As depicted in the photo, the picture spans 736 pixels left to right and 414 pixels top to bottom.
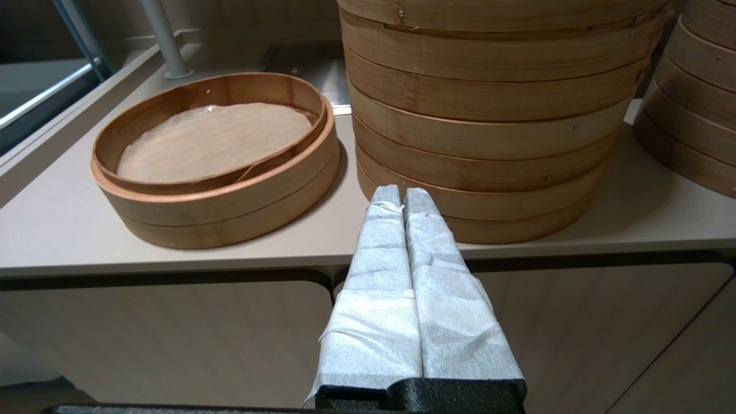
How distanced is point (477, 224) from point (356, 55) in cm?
18.4

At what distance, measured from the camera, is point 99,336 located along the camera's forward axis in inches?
18.33

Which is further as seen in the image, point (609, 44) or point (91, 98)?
point (91, 98)

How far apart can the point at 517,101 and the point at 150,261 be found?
369 millimetres

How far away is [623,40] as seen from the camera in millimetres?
250

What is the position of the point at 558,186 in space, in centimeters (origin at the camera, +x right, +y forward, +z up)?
(16.4, 32.2, 2.2)

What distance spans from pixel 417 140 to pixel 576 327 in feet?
1.025

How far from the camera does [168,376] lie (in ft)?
1.759

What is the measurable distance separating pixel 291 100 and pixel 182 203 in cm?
24.3

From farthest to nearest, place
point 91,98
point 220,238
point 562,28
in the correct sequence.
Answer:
point 91,98, point 220,238, point 562,28

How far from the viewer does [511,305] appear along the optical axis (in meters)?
0.414

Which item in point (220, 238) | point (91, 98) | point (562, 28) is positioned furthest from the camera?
point (91, 98)

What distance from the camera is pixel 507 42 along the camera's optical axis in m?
0.241

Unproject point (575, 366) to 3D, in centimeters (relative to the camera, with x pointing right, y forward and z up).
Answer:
(28.4, 50.9, -21.2)

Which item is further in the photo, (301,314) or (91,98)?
(91,98)

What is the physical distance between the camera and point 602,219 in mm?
376

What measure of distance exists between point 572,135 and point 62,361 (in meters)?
0.678

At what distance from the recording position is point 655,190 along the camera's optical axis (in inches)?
15.71

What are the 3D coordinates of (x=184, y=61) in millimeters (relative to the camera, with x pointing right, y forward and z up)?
(-406, 820, 334)

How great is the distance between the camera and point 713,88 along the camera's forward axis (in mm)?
356

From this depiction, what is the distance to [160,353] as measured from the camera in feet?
1.603

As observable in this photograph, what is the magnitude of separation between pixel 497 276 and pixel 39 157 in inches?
24.44

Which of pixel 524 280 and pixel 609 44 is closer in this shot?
pixel 609 44
